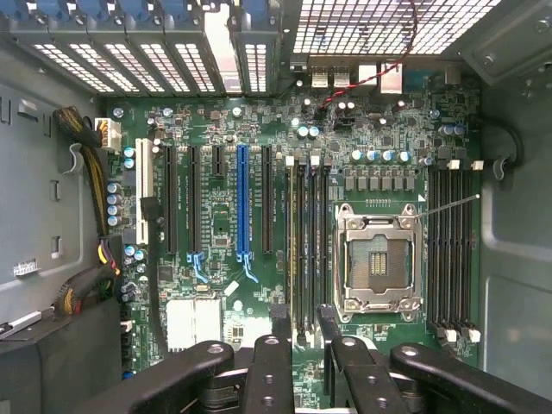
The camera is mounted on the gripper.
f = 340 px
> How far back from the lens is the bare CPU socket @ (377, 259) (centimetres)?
29.2 cm.
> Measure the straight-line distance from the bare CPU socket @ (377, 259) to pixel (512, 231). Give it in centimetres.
Best guess: 10.6 cm.
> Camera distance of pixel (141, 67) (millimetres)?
Pixel (141, 67) sits about 227 mm away.
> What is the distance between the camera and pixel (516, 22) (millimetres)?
It's roughly 192 mm from the lens.
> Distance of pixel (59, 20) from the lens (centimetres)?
Close to 17.6 cm.
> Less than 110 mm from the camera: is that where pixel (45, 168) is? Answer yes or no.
No.
